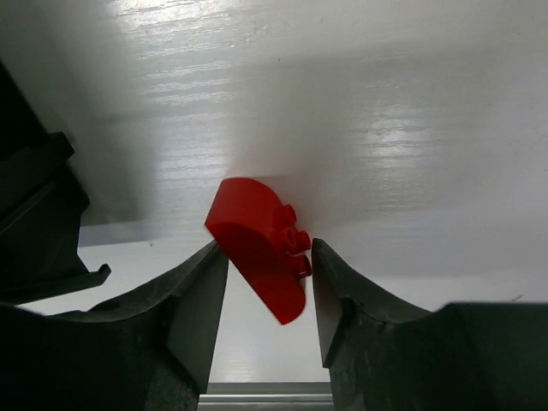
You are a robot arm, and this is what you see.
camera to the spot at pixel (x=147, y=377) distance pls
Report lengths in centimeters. ~6.5 centimeters
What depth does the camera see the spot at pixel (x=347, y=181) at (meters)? ~0.142 meters
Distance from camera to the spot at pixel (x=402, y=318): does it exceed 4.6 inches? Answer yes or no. no
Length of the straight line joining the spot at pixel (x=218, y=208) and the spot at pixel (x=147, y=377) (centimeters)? ~7.0 centimeters
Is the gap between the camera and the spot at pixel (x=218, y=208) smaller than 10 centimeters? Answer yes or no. no
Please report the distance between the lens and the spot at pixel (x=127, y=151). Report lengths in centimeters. ~14.0 centimeters
